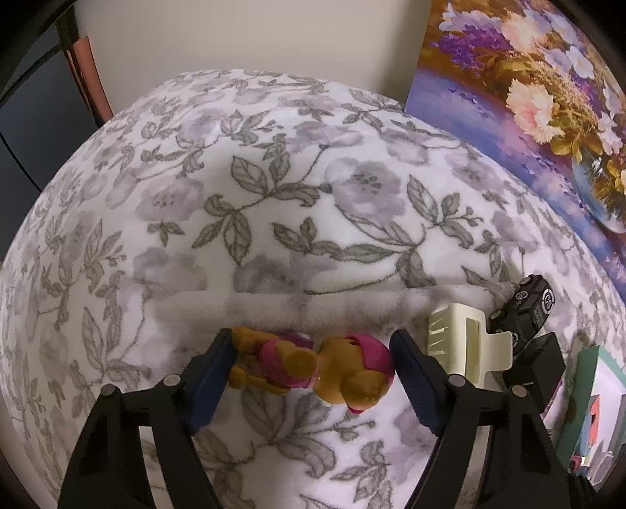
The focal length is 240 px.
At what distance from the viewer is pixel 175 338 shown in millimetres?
128

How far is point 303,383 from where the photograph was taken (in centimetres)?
9.6

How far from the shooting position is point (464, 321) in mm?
108

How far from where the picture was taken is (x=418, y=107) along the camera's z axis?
23.1cm

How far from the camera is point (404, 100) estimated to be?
10.45 inches

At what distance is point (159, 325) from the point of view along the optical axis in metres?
0.131

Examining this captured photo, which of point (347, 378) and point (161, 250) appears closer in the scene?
point (347, 378)

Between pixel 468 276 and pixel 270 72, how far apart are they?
1.354 ft

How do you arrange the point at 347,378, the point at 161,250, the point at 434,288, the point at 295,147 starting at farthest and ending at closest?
the point at 295,147 > the point at 161,250 > the point at 434,288 > the point at 347,378

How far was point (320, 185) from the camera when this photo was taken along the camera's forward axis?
18.2 cm

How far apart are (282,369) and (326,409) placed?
0.153 ft

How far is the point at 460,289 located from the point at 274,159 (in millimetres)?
181

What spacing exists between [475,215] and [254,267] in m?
0.191

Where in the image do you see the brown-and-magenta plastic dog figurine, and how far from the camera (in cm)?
[309, 366], 9.1 cm

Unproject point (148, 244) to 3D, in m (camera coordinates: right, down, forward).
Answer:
(-0.129, -0.019, 0.157)

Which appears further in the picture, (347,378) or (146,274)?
(146,274)

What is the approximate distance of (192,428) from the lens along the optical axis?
57 millimetres

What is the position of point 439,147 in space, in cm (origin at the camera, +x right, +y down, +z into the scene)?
(14.1, -13.4, 21.4)
